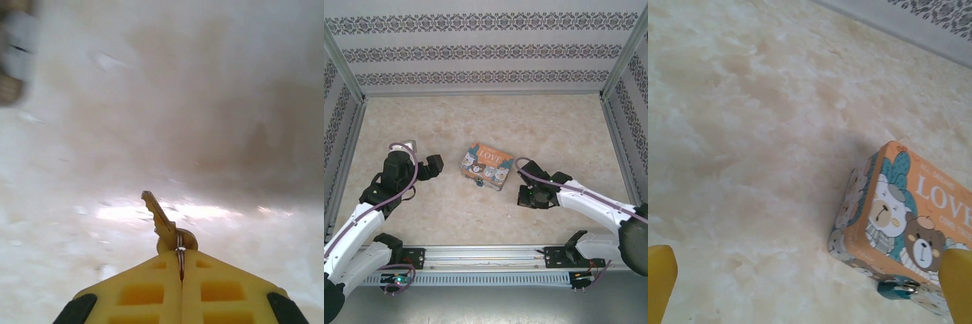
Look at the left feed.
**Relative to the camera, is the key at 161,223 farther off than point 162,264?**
yes

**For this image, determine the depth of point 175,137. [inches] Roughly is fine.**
5 inches

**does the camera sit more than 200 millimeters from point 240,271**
no

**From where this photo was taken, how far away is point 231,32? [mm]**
103 millimeters

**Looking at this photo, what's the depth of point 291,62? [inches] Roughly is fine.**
4 inches

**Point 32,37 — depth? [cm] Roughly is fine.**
13 centimeters

